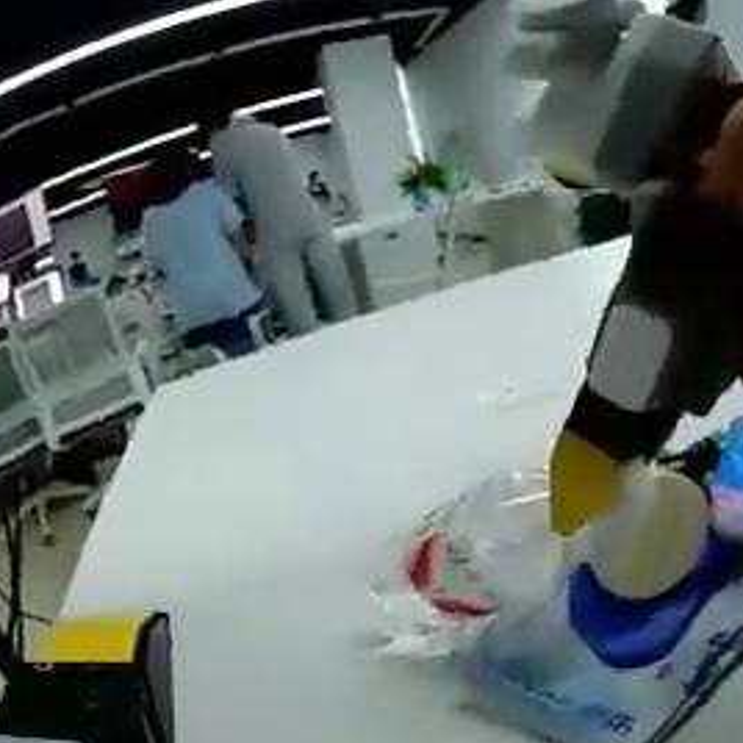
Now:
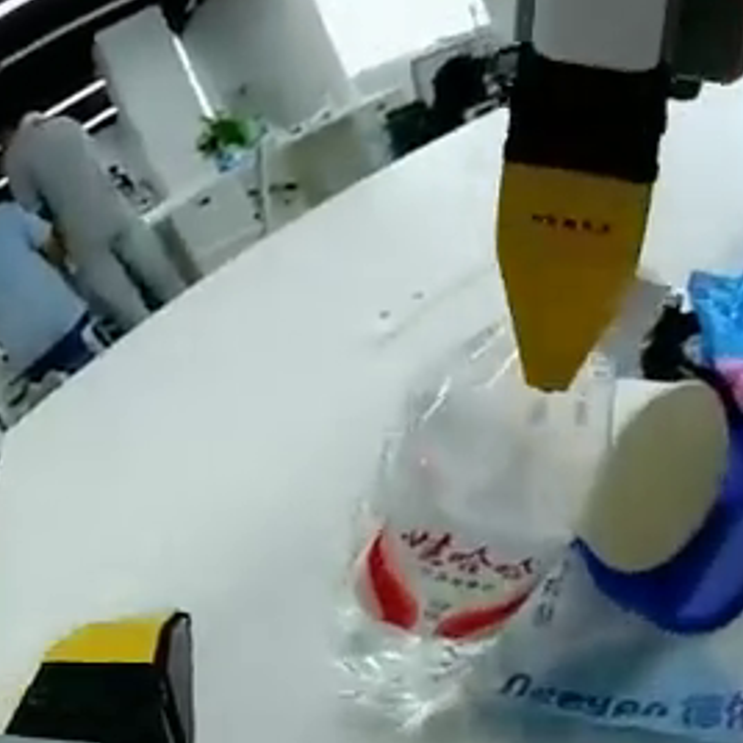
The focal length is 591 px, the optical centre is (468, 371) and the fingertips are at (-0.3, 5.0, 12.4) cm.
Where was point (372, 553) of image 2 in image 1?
[424, 543]
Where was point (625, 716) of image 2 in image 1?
[543, 698]
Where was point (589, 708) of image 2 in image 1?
[523, 685]
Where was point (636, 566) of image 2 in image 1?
[624, 592]
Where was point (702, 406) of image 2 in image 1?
[698, 510]
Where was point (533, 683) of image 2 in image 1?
[496, 665]
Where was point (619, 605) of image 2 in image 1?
[574, 630]
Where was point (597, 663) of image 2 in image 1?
[541, 664]
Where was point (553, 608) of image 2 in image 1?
[529, 621]
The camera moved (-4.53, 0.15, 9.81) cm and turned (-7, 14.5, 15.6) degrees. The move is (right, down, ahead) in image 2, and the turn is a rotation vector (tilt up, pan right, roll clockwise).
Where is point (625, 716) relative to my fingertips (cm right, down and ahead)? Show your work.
Match in image 1: (543, 698)
Lens distortion: large, but it has little effect on this depth
Corrected for the turn = (543, 698) rotated by (7, -14.5, -15.6) degrees = (464, 595)
Shift in x = 464 - 625 = -161 px
Pixels from centre = 464 - 468 = -4 px
Depth = (focal length * move right - pixels from centre * move ahead) / shift = (591 * (-4.53) - (-4) * 9.81) / (-161) = (-2677.23 - (-39.24)) / (-161) = -2637.99 / (-161) = 16.4 cm
Right of the camera: about 5.1 cm
Down from the camera: about 11.2 cm
Offset = (right, down, depth) - fingertips = (5.1, 11.2, 16.4) - (-0.3, 5.0, 12.4) = (5.4, 6.2, 4.0) cm
Would closing now pinch that exact spot? no
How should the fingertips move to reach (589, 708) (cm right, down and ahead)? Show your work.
Match in image 1: (523, 685)
Lens distortion: large, but it has little effect on this depth
Corrected for the turn = (523, 685) rotated by (7, -14.5, -15.6) degrees = (444, 591)
Shift in x = 444 - 589 = -145 px
Pixels from centre = 444 - 468 = -24 px
Depth = (focal length * move right - pixels from centre * move ahead) / shift = (591 * (-4.53) - (-24) * 9.81) / (-145) = (-2677.23 - (-235.44)) / (-145) = -2441.79 / (-145) = 16.8 cm
Right of the camera: about 3.9 cm
Down from the camera: about 11.0 cm
Offset = (right, down, depth) - fingertips = (3.9, 11.0, 16.8) - (-0.3, 5.0, 12.4) = (4.2, 6.0, 4.4) cm
Would closing now pinch that exact spot? no
